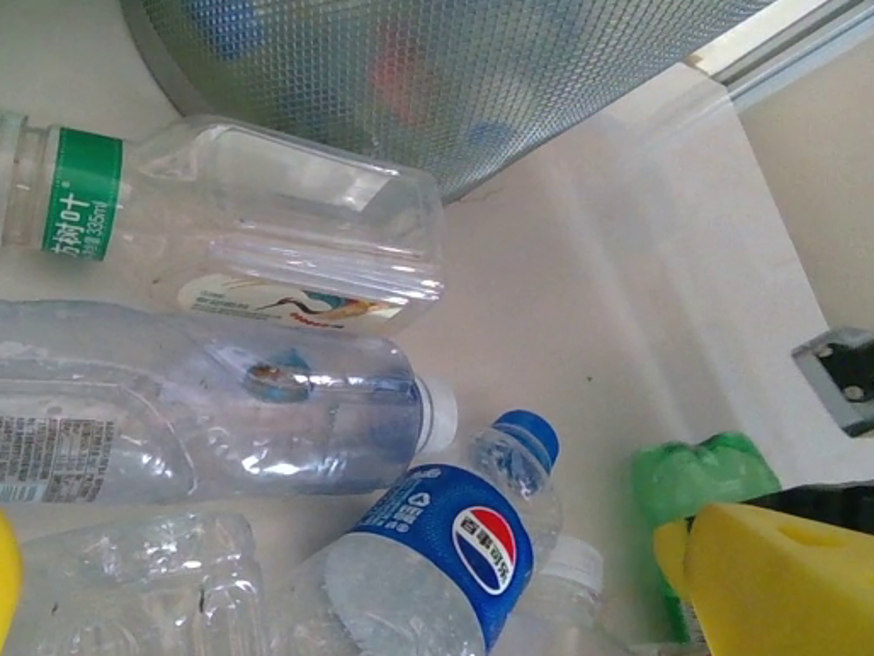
1. If you removed whichever of the Pepsi bottle located at (449, 558) or the green-banded bottle located at (194, 216) is further right in the image, which would remain?
1: the green-banded bottle 2: the Pepsi bottle
1
2. If a divider were set up midway between the green-banded bottle located at (194, 216) and the Pepsi bottle located at (449, 558), which compartment would the Pepsi bottle located at (449, 558) end up in, from the camera's view: left or right?
1: right 2: left
1
